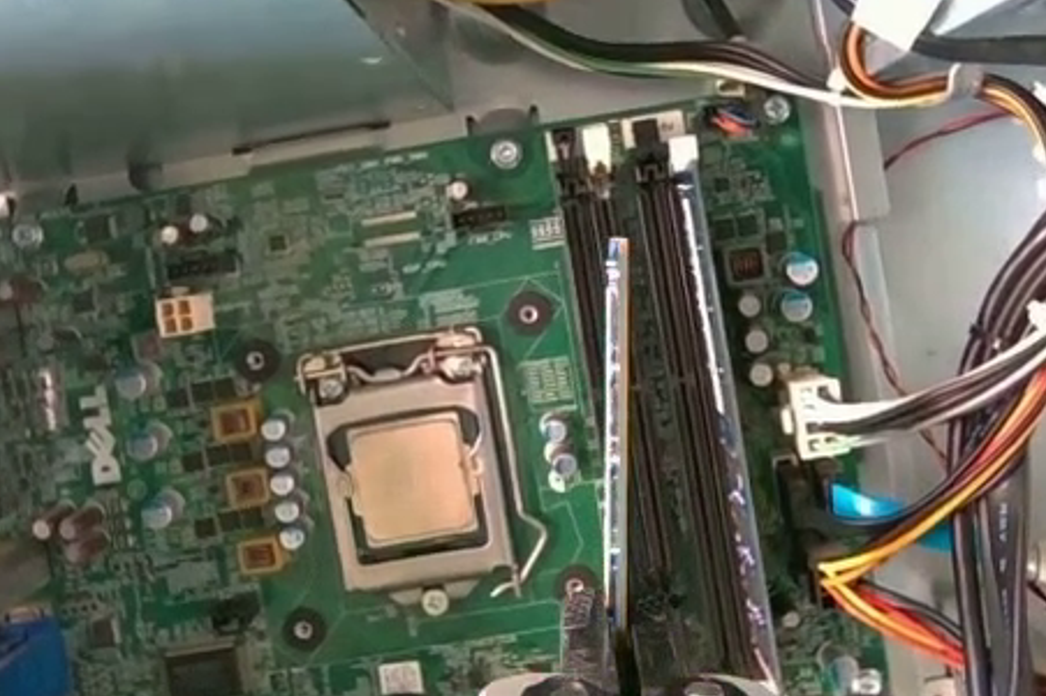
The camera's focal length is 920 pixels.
**Question:** Measure the width of the CPU socket from the image. Give it in mm. No need to be exact. Spell it out.
**Answer:** fifty millimetres

